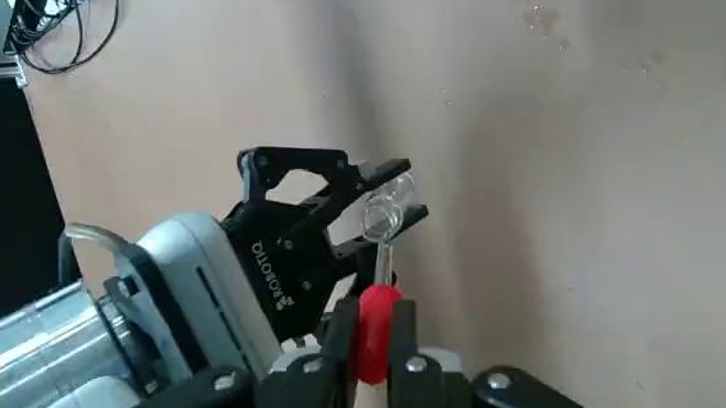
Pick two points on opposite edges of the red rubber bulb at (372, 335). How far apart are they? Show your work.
Physical size ≈ 3.0 cm
Edges: (364, 382), (382, 286)
Size in pixels = √((382 - 364)² + (382 - 286)²) = 98 px
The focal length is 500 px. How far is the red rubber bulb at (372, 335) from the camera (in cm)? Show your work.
Depth = focal length × physical size / size in pixels = 500 × 3.0 / 98 = 15.3 cm
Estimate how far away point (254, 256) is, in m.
0.253
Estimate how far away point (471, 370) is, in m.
0.565
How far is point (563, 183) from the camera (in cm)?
45.9
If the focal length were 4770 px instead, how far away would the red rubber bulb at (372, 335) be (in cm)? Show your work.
Depth = focal length × physical size / size in pixels = 4770 × 3.0 / 98 = 146.0 cm
